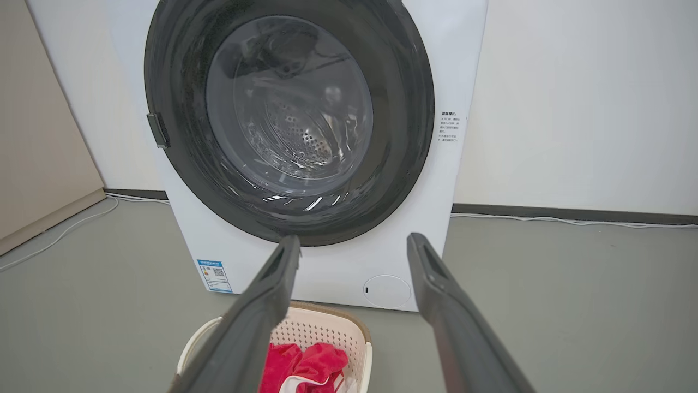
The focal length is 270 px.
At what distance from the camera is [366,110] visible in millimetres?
447

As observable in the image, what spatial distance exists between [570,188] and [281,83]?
0.992 m

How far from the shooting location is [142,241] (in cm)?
98.3

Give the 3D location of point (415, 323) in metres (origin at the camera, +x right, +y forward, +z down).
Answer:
(0.158, 0.623, 0.295)

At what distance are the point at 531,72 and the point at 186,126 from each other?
2.899ft

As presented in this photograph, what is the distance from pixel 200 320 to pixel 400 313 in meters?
0.499

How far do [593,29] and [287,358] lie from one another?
1.090 m

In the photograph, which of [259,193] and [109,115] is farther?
[109,115]

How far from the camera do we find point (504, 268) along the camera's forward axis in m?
0.776

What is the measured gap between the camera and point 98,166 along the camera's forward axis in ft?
3.880

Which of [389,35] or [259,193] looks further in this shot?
[259,193]

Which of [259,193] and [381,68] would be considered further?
[259,193]

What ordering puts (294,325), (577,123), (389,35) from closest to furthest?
(389,35)
(294,325)
(577,123)

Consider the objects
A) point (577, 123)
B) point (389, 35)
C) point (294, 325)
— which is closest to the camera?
point (389, 35)

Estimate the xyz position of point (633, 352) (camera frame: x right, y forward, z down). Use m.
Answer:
(0.614, 0.533, 0.332)

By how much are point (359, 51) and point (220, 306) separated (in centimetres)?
69.0

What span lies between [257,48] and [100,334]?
0.782 metres

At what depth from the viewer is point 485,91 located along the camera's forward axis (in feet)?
2.575

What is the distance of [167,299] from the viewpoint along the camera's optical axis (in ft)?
2.414

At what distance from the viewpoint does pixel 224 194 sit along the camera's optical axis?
535 millimetres

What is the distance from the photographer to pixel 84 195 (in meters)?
1.133

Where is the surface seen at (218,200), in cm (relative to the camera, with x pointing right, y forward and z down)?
(-26.3, 54.0, 0.5)

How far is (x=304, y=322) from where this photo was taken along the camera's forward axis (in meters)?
0.533
